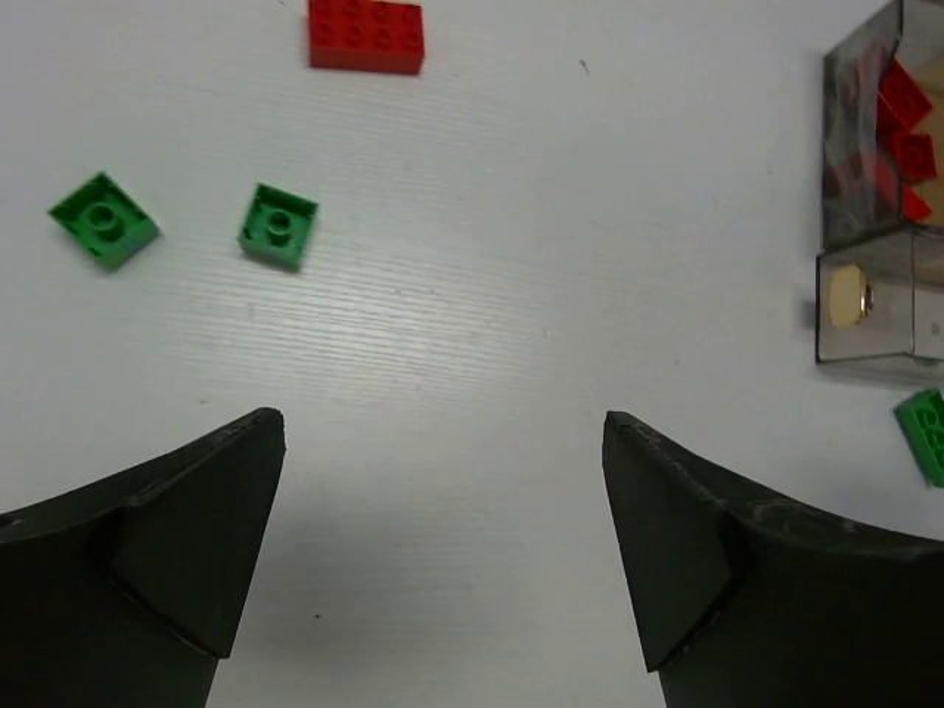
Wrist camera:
how far the red lego at (362, 36) from gripper fingers
Roughly is fine. Answer in a sentence.
Answer: From the fingertips, the distance to the red lego at (362, 36) comes to 0.26 m.
To center the gripper on the long green brick at (919, 413), go left or right? Answer in a sentence.
Answer: In the photo, the long green brick at (919, 413) is found to the right of the gripper.
Does the end effector have to travel left to line up with the green lego at (99, 214)? (Y/N)
Answer: Y
If I'm looking through this camera, how far away is the green lego at (99, 214)? Roughly is fine. Answer in a sentence.
Answer: As far as I can tell, the green lego at (99, 214) is 0.27 m from the camera.
